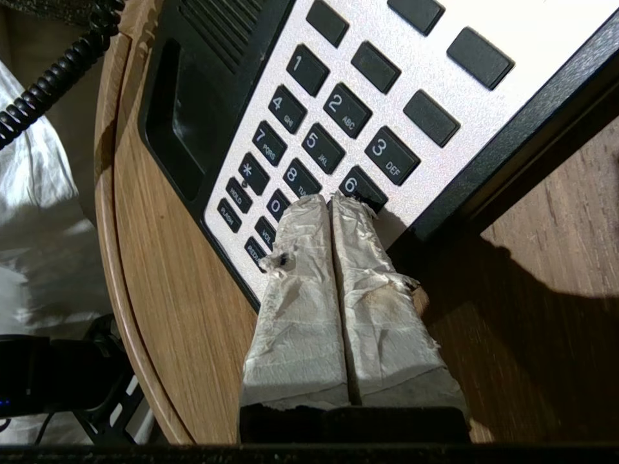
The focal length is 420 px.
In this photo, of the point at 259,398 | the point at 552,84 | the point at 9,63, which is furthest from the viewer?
the point at 9,63

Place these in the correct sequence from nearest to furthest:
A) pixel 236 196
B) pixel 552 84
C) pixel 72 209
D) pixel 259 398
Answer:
pixel 259 398 → pixel 552 84 → pixel 236 196 → pixel 72 209

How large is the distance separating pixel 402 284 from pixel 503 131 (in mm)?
44

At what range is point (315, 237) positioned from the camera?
103 millimetres

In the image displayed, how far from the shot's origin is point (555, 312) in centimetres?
13.7

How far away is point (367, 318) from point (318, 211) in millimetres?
39

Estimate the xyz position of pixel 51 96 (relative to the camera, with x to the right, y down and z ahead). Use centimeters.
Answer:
(-16.5, -8.6, 25.5)

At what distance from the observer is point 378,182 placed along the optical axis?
125mm

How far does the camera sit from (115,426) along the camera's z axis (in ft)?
1.757

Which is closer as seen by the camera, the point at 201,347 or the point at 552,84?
the point at 552,84

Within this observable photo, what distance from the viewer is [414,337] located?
0.080m

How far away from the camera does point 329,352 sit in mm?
76

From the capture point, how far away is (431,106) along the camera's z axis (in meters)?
0.109

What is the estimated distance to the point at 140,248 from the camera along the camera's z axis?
12.02 inches

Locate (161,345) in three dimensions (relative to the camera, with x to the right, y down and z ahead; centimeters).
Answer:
(-11.0, 8.5, 30.2)

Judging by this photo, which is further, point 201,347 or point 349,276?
point 201,347

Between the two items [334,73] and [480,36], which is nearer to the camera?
[480,36]

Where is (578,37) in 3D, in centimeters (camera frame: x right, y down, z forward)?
(5.5, -4.0, 8.6)

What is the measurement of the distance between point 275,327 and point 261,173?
89 millimetres

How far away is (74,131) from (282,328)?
0.482 meters

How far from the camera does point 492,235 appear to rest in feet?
0.477

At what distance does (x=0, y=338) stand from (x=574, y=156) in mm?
533
